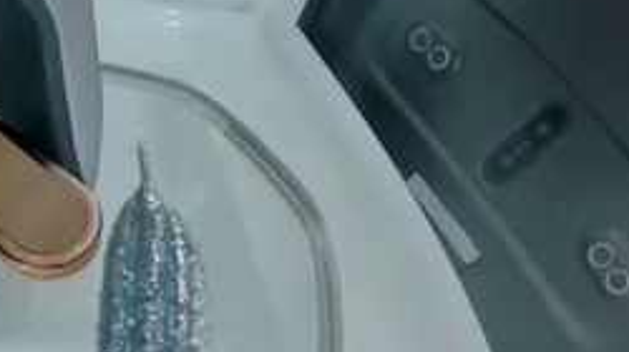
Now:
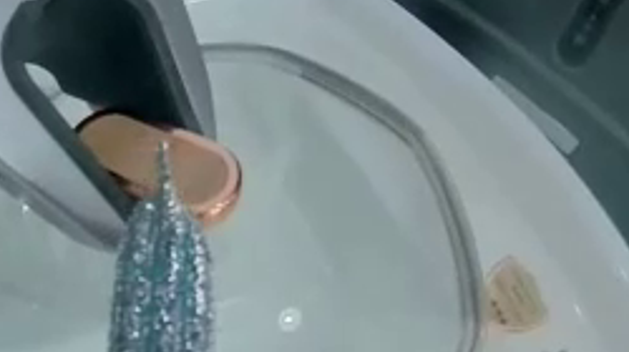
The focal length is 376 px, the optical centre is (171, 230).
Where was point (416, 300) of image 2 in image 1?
out of view
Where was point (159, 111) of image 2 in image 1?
[37, 137]
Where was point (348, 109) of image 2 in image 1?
[257, 177]
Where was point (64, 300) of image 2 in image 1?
out of view
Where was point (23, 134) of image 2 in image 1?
out of view
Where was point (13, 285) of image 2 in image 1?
out of view
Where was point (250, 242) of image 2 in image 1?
hidden
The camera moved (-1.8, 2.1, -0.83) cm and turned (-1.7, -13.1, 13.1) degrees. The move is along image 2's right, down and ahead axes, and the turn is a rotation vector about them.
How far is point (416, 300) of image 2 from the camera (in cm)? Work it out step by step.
In image 1: out of view, so can't triangulate
Depth ≈ 16.9 cm
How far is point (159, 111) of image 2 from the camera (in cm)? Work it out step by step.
In image 1: (37, 137)
Lens distortion: small
With the camera's turn undone = (37, 137) rotated by (1.7, 13.1, -13.1) degrees = (109, 153)
Disparity in x = 109 - 159 = -50 px
Pixels from centre = 109 - 171 = -62 px
Depth = (focal length * move right - pixels from centre * move ahead) / disparity = (376 * (-1.8) - (-62) * (-0.83)) / (-50) = (-676.8 - 51.46) / (-50) = -728.26 / (-50) = 14.6 cm
